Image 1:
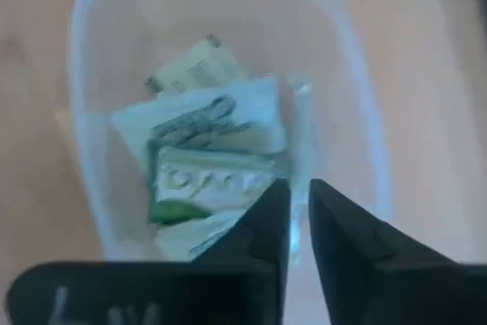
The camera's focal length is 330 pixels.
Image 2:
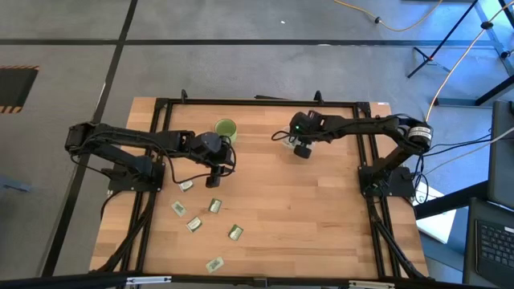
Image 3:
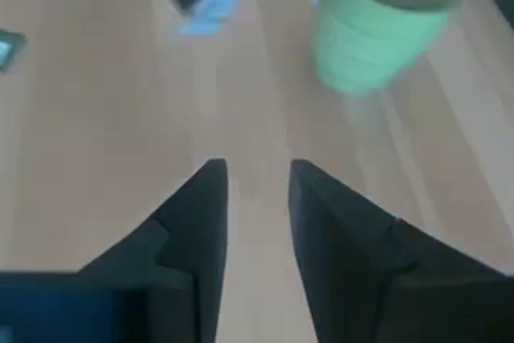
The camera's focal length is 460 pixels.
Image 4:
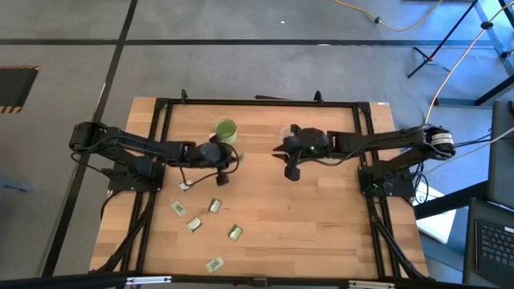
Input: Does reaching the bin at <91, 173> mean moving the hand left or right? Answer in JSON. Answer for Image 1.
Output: {"result": "left"}
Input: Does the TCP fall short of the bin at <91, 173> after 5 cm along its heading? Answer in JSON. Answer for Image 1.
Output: {"result": false}
